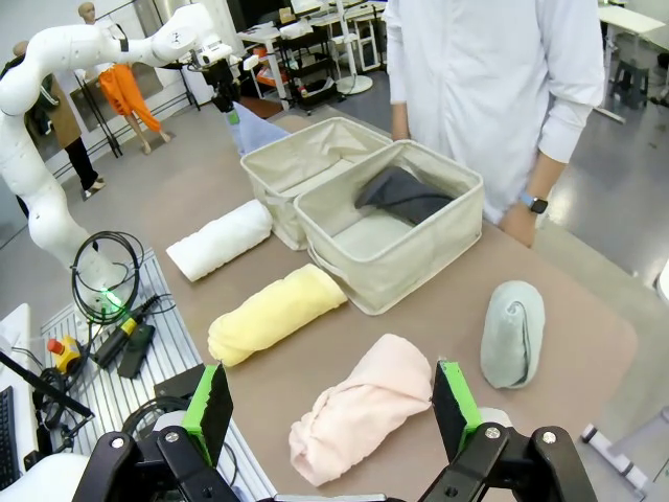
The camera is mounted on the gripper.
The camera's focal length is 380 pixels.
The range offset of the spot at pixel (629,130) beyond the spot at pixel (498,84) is 1699mm.
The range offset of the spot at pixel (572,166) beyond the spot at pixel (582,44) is 1681mm.
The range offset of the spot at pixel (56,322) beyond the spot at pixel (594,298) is 425mm.
